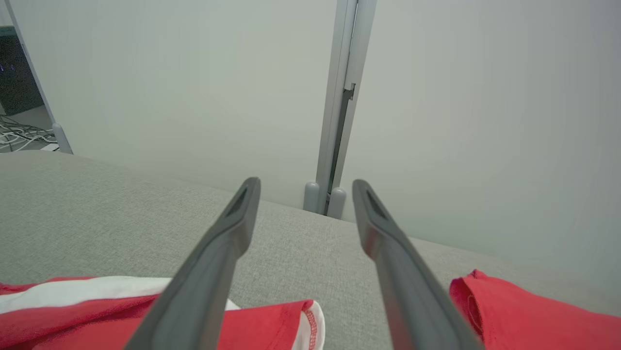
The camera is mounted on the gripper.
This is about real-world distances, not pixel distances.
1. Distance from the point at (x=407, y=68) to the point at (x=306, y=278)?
About 410 mm.
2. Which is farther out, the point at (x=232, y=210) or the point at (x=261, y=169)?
The point at (x=261, y=169).
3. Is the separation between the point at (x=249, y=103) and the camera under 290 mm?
Nope.
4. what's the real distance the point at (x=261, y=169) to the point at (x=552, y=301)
About 590 mm.
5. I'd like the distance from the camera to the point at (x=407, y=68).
About 443 mm.
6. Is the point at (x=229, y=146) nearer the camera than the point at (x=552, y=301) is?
Nope.
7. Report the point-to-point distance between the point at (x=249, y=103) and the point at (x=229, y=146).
About 144 mm.
